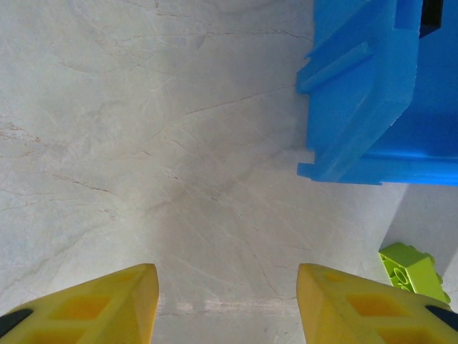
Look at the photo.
From the wrist camera, does the blue bin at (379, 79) show up left or right of the gripper?
Right
What is the remaining forward travel for the fingers to reach the lime-green brick in meters? A rough figure will do.
0.08m
Question for the scene: gripper goes 0.03m ahead in its facing direction — is the blue bin still beyond it? (Y/N)
Y
Quick one: lateral offset from the jaws to the lime-green brick in meters? A rough figure will do.
Right: 0.13m
